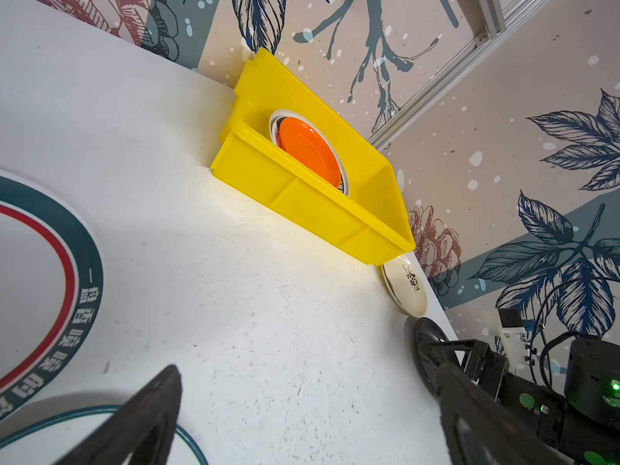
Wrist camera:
Q: Of the surface at (45, 322) and the surface at (198, 188), which has the smaller depth? Answer in a sentence.
A: In the comparison between the surface at (45, 322) and the surface at (198, 188), the closer to the camera is the surface at (45, 322).
Q: the surface at (197, 203) or the surface at (27, 241) nearer to camera
Answer in a sentence.
A: Of the surface at (197, 203) and the surface at (27, 241), the shallower in depth is the surface at (27, 241).
Q: Could you tell me how far apart the surface at (27, 241) and the surface at (45, 322) really are? No need to be exact. Answer in a sentence.
A: Measured point to point, the surface at (27, 241) and the surface at (45, 322) are 6 centimeters apart.
Q: what is distance of the surface at (117, 300) to the camera
No need to be exact. Answer in a sentence.
A: The surface at (117, 300) has a depth from the camera of 23 centimeters.
Q: between the surface at (614, 117) and the surface at (130, 371) which is further from camera
Answer in a sentence.
A: Of the two, the surface at (614, 117) and the surface at (130, 371), the farther is the surface at (614, 117).
Q: how far is it the surface at (130, 371) to the surface at (614, 117)
No need to be exact. Answer in a sentence.
A: A string stretched from the surface at (130, 371) to the surface at (614, 117) would measure 84 centimeters.
